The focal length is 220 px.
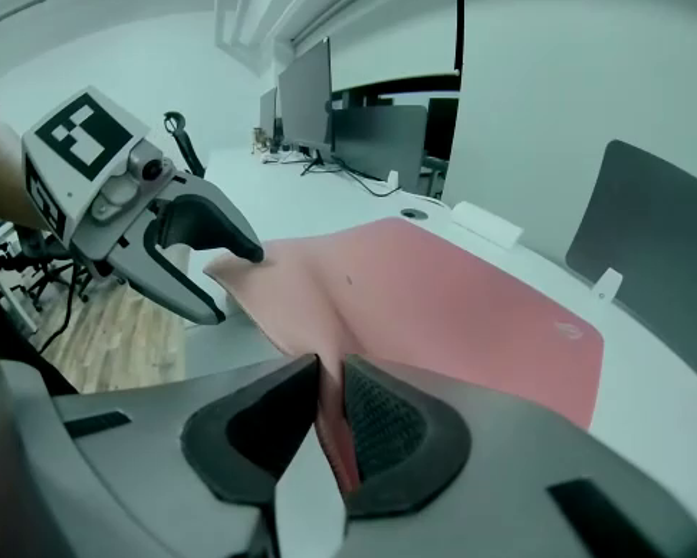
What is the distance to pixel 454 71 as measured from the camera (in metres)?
0.526

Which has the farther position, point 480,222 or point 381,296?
point 480,222

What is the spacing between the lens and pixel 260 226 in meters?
0.420

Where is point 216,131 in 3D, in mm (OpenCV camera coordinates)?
(-1562, -1710, 1924)

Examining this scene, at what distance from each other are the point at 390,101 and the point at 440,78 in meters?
0.464

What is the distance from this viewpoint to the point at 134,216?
113 millimetres

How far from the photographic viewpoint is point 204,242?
0.199 m

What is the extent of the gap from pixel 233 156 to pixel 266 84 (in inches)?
45.54

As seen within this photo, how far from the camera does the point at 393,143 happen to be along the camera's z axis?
1.885 feet

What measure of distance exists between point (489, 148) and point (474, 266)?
21.13 inches

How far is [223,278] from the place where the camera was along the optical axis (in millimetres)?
186

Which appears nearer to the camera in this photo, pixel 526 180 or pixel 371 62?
pixel 526 180

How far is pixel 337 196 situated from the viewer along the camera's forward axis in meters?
0.583

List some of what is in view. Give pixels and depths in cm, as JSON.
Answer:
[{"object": "mat", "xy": [444, 301], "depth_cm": 26.0}]

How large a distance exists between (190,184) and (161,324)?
1.335 meters

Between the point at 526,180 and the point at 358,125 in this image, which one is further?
the point at 358,125

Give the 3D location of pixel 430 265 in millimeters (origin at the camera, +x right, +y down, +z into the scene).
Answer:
(124, -19, 319)

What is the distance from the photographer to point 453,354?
203 mm
